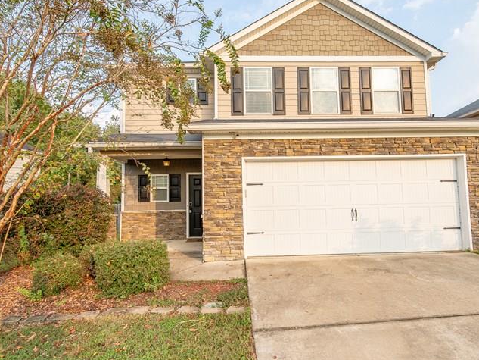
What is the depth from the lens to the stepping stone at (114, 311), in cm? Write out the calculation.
Edge pixels: (102, 312), (126, 311)
Real size across the view ≈ 30.9 cm
Size in the image = sqrt((126 - 102)^2 + (312 - 311)^2) = 24 px
Focal length ≈ 300 px
Distance = focal length * real size / size in the image = 300 * 30.9 / 24 = 386.2 cm
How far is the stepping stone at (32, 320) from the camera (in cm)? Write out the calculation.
Edge pixels: (21, 322), (45, 319)
Real size across the view ≈ 30.7 cm
Size in the image = sqrt((45 - 21)^2 + (322 - 319)^2) = 24 px
Distance = focal length * real size / size in the image = 300 * 30.7 / 24 = 383.8 cm
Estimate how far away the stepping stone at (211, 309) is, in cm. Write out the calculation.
Edge pixels: (200, 309), (223, 309)
Real size across the view ≈ 30.0 cm
Size in the image = 223 - 200 = 23 px
Distance = focal length * real size / size in the image = 300 * 30.0 / 23 = 391.3 cm
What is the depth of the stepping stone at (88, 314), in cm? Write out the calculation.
Edge pixels: (76, 316), (99, 313)
Real size across the view ≈ 29.2 cm
Size in the image = sqrt((99 - 76)^2 + (316 - 313)^2) = 23 px
Distance = focal length * real size / size in the image = 300 * 29.2 / 23 = 380.9 cm
